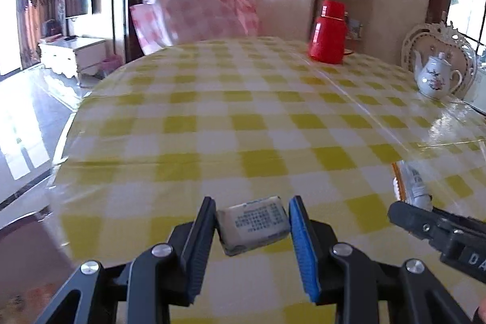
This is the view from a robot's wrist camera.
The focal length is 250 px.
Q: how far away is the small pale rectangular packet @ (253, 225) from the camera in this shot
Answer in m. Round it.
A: 0.11
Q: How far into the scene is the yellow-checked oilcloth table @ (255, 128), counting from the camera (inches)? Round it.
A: 16
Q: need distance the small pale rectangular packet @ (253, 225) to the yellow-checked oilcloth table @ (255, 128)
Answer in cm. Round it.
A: 31
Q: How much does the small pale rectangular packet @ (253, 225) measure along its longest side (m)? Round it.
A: 0.03
